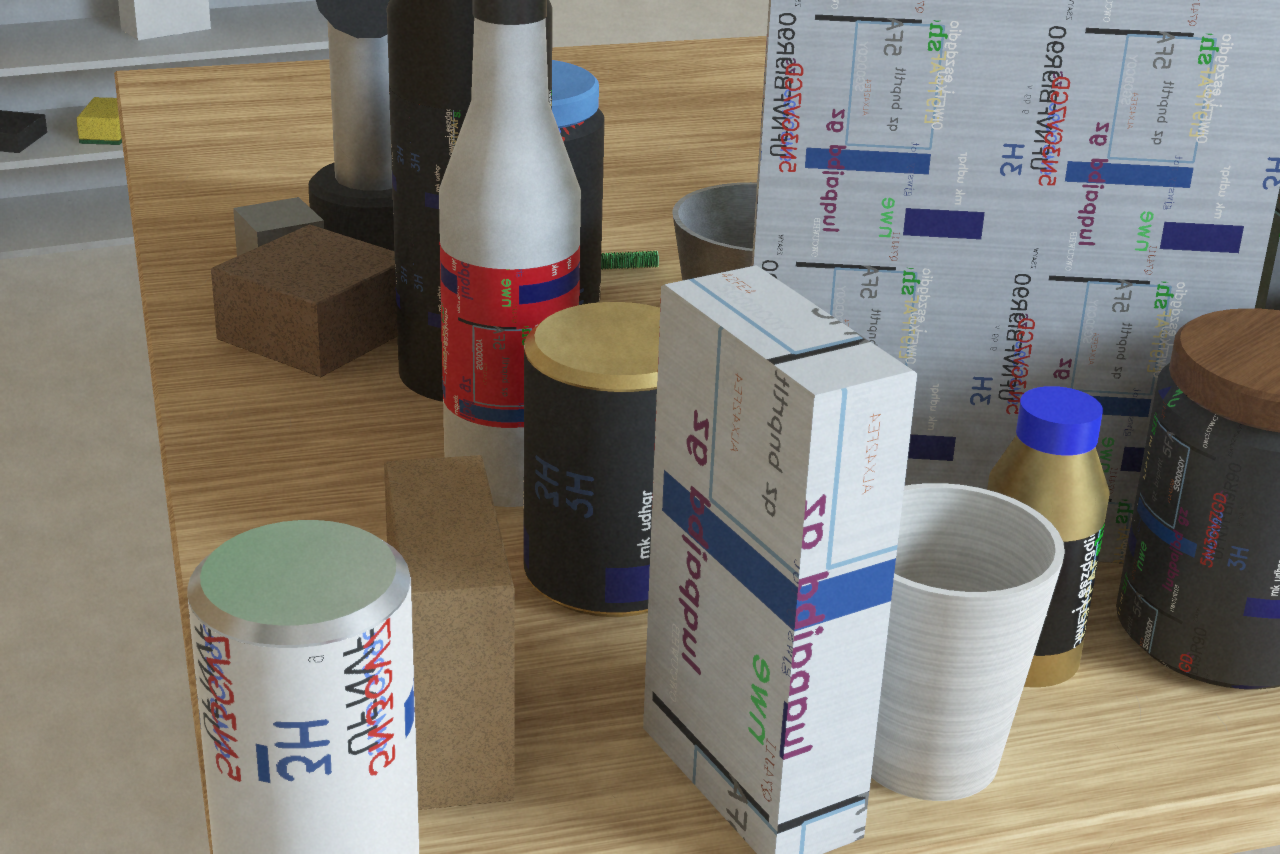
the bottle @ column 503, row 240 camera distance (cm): 77
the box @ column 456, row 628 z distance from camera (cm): 62
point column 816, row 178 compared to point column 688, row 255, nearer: point column 816, row 178
